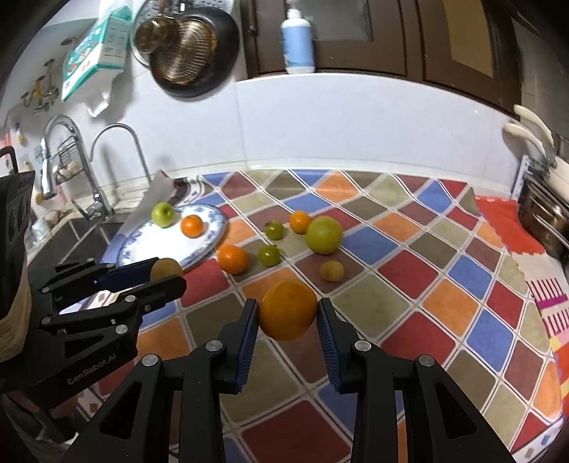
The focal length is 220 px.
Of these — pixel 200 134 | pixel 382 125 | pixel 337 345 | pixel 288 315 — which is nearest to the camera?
pixel 337 345

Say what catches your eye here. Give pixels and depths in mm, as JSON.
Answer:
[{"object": "orange", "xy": [288, 310], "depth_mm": 106}]

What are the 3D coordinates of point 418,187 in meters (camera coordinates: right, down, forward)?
(0.275, -0.120, 0.391)

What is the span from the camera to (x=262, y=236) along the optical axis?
342 millimetres

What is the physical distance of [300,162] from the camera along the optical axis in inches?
17.68

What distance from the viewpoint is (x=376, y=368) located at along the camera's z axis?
0.061 meters

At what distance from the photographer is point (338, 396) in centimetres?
15.6

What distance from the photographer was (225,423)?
0.139 metres

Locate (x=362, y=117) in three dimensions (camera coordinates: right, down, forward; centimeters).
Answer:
(15.0, -25.4, 36.5)

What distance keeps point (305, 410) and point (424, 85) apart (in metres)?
0.547

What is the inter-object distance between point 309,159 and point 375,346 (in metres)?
0.435

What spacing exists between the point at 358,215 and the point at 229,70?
389 mm

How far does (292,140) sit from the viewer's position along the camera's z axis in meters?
0.425

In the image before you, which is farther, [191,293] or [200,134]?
[200,134]

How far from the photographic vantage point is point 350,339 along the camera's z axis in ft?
0.262

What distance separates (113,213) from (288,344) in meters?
0.690

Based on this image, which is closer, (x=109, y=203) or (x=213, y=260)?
(x=213, y=260)

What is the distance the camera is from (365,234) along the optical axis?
12.80 inches
